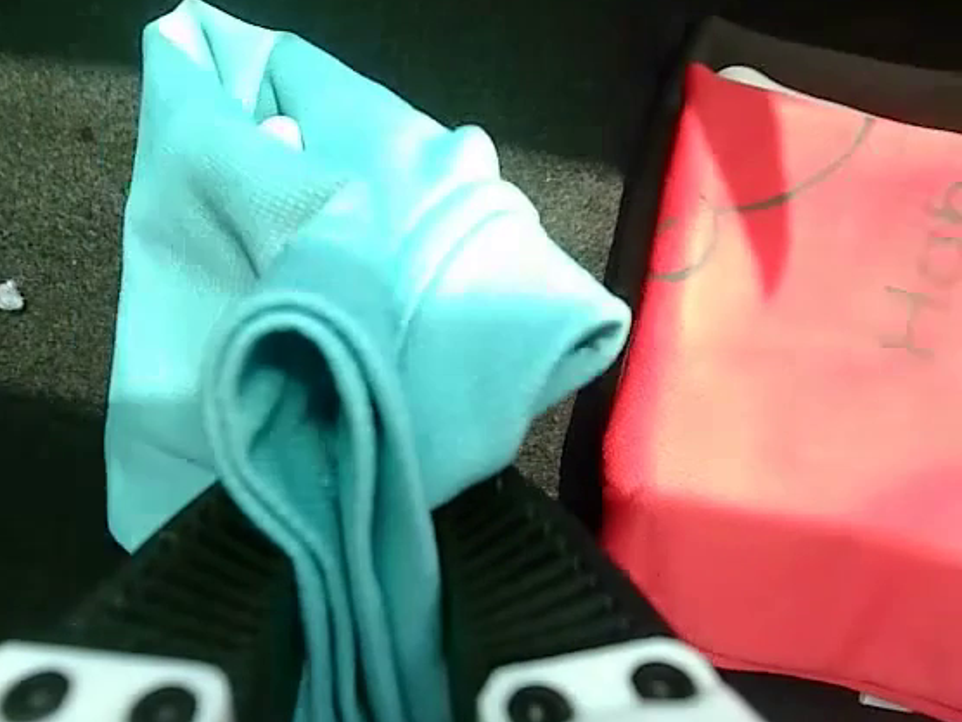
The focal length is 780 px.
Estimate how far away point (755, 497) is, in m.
0.192
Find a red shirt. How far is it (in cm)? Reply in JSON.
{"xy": [788, 425], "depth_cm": 19.2}
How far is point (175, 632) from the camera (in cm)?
8.5
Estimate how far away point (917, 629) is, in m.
0.195
